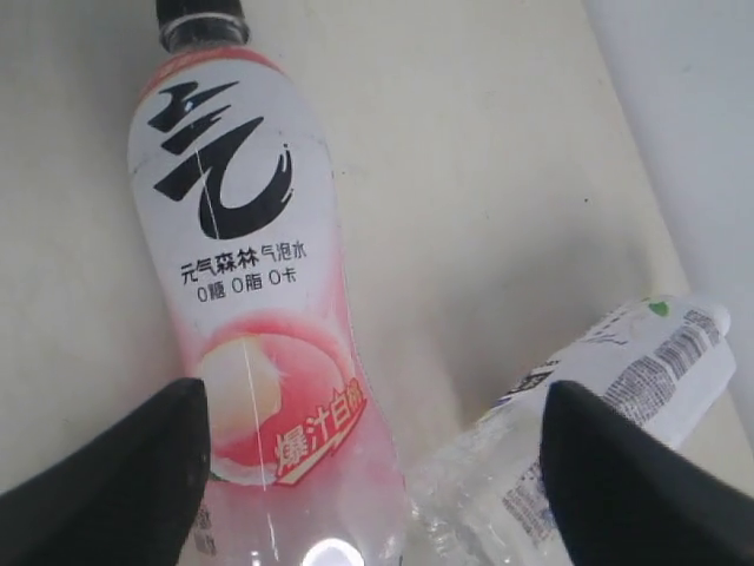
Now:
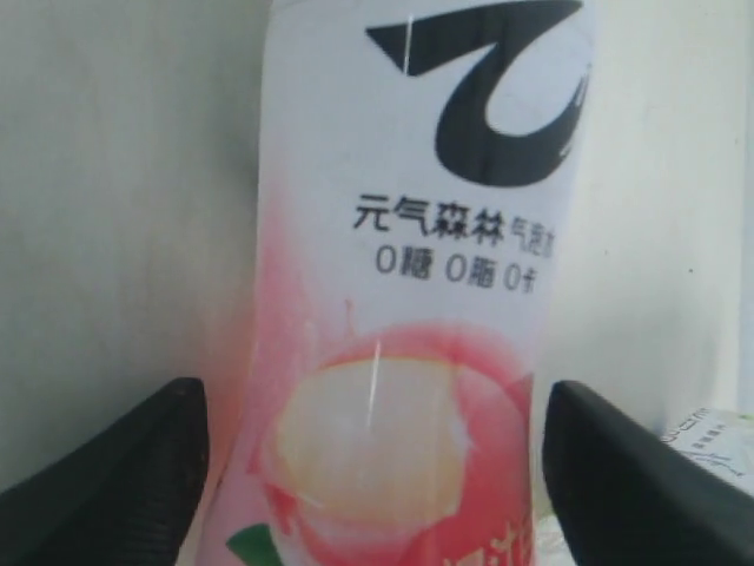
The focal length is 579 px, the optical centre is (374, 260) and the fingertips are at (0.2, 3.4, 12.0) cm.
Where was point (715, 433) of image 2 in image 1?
[616, 319]
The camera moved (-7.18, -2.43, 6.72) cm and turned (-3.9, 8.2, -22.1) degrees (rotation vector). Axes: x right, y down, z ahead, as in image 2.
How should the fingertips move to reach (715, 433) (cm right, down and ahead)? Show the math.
Same point in image 1: (616, 319)
Lens distortion: small
Corrected for the turn = (616, 319) rotated by (3.9, -8.2, 22.1) degrees = (494, 345)
Shift in x = 494 - 715 = -221 px
Pixels from centre = 494 - 374 = 120 px
Depth = (focal length · move right - pixels from centre · move ahead) / shift = (579 · (-7.18) - 120 · 6.72) / (-221) = (-4157.22 - 806.4) / (-221) = -4963.62 / (-221) = 22.5 cm
Right of the camera ≈ 13.1 cm
Down from the camera ≈ 6.6 cm
Offset = (right, down, depth) - fingertips = (13.1, 6.6, 22.5) - (0.2, 3.4, 12.0) = (12.9, 3.2, 10.5) cm
Between the fingers? no
